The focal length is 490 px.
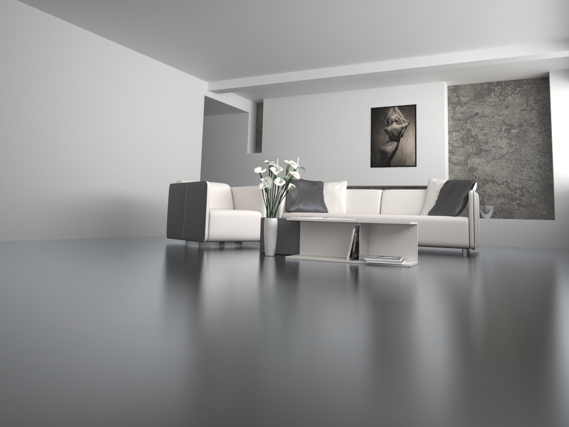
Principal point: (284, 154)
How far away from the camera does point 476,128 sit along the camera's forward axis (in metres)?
7.63

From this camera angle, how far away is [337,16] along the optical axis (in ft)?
17.5

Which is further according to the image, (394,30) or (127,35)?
(127,35)

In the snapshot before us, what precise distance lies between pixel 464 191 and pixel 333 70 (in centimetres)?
278

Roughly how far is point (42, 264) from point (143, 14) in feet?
10.9

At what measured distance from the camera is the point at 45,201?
5.37 metres

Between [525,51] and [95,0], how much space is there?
498 centimetres

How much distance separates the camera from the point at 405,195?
594 centimetres

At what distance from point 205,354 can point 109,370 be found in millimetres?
221

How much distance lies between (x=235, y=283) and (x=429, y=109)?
6076 mm

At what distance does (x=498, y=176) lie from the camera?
740 centimetres

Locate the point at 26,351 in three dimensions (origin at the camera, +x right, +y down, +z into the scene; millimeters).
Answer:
(-594, 453, 1129)

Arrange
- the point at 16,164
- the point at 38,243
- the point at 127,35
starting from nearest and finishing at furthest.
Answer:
the point at 38,243
the point at 16,164
the point at 127,35

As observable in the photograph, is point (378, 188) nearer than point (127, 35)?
No

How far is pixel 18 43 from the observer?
515 centimetres

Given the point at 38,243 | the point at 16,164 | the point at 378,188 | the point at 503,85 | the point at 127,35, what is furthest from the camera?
the point at 378,188

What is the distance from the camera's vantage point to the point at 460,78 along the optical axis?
7.46 m

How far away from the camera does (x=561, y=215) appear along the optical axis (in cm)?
671

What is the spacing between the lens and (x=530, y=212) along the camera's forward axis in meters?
7.14

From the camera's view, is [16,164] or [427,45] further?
[427,45]

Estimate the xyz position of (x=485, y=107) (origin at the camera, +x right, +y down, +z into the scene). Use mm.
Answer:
(3124, -733, 7609)

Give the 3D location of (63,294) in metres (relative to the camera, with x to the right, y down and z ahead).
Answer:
(-0.86, 0.54, 1.89)

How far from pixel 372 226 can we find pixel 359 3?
2.38 m
